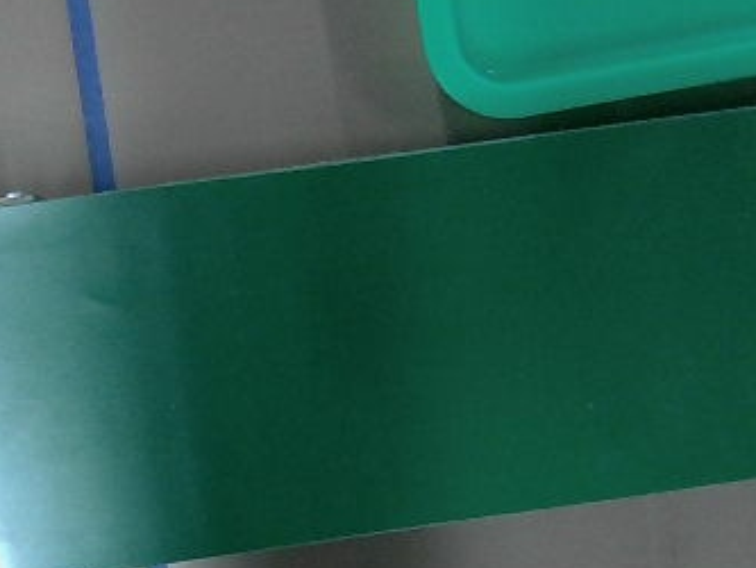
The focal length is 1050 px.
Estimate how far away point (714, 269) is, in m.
0.416
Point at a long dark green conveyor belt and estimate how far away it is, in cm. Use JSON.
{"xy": [300, 355], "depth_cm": 41.3}
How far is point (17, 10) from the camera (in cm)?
46.4
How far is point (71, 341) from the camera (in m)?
0.409
